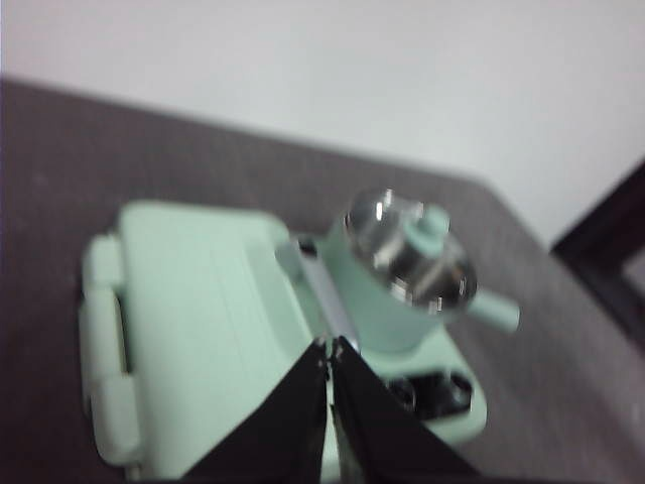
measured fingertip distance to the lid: 336 mm.
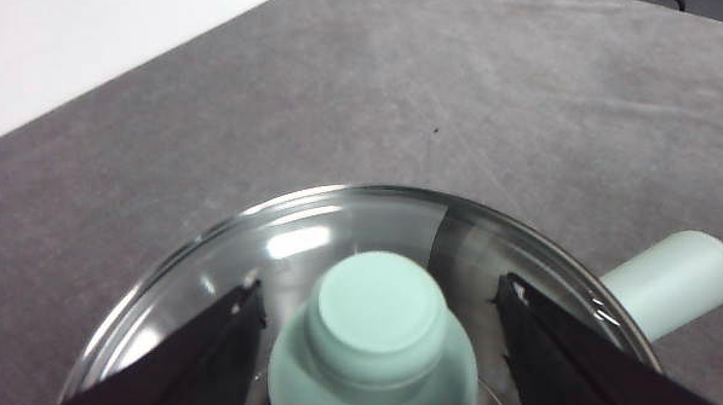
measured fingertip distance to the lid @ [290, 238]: 80 mm.
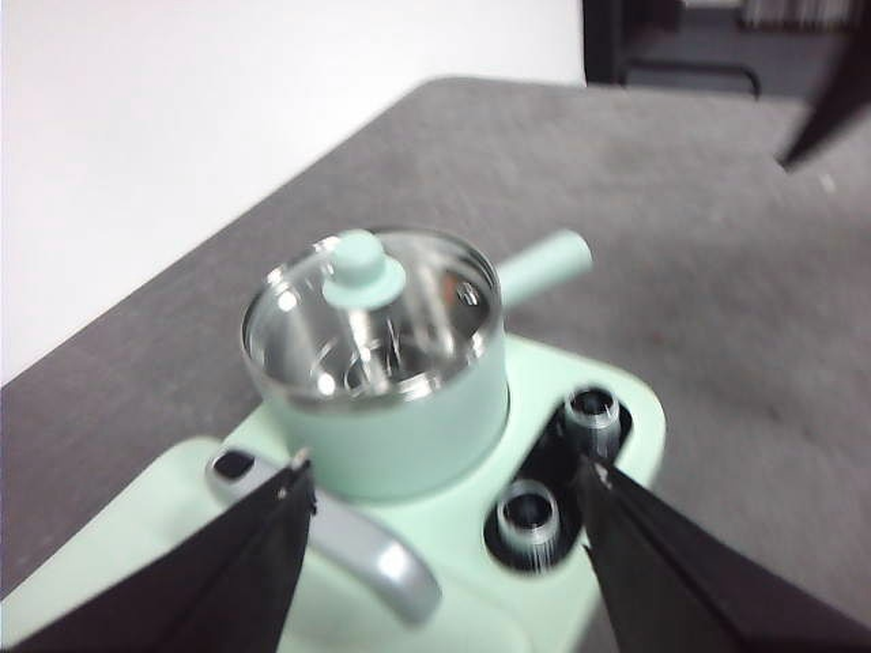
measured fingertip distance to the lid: 251 mm.
